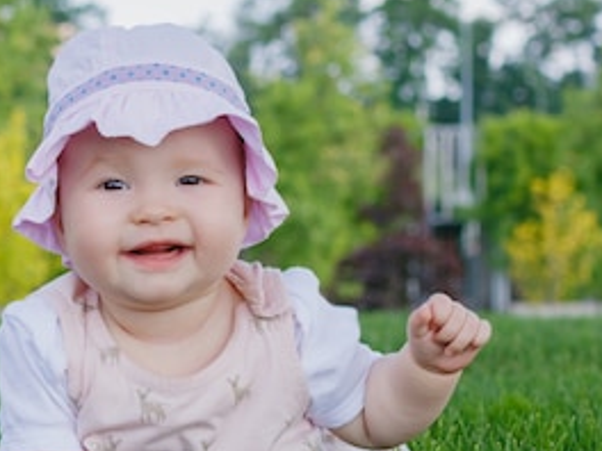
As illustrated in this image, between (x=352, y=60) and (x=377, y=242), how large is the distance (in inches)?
148

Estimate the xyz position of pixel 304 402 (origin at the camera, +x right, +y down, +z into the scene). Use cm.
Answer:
(1, 34, 241)

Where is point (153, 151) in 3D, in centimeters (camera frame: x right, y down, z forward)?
(-26, -13, 220)

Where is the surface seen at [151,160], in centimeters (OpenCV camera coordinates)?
(-26, -12, 221)

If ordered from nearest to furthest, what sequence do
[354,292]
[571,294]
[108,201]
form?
[108,201] → [354,292] → [571,294]

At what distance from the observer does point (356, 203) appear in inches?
797

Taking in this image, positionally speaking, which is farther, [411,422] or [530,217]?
[530,217]

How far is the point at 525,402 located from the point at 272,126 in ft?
53.0

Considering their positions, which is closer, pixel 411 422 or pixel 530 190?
pixel 411 422

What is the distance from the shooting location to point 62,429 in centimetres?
229

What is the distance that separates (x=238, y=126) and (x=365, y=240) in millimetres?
17779

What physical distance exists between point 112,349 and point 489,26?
50.4 meters

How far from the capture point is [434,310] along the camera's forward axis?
86.3 inches

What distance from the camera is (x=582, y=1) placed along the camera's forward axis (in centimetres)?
5372

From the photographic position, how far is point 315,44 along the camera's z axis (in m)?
20.9

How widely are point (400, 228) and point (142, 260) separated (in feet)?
58.0

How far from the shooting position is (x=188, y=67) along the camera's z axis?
2.27 m

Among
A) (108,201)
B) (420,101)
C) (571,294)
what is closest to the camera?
(108,201)

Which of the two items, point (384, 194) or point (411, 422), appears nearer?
point (411, 422)

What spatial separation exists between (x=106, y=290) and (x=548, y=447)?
4.32 ft

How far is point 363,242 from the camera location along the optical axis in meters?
19.9

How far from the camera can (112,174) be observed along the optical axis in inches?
87.5

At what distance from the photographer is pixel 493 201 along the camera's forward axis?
24.2 m
